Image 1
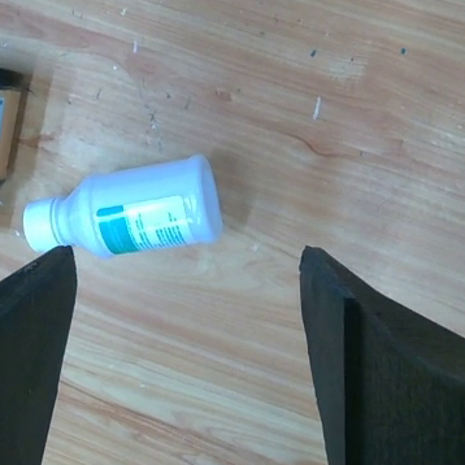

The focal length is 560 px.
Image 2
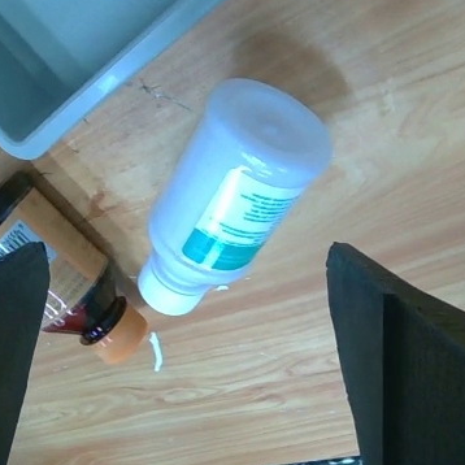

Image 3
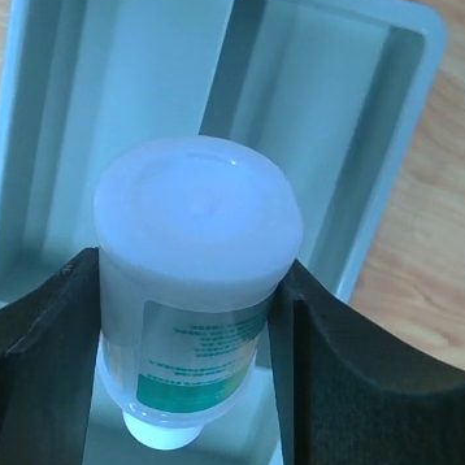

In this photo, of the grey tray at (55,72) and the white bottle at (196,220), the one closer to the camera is the white bottle.
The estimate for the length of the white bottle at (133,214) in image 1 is 0.103 m.
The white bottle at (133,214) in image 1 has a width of 0.042 m.
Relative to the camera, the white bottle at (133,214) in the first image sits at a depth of 0.273 m.
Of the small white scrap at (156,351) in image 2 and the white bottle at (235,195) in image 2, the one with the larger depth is the small white scrap.
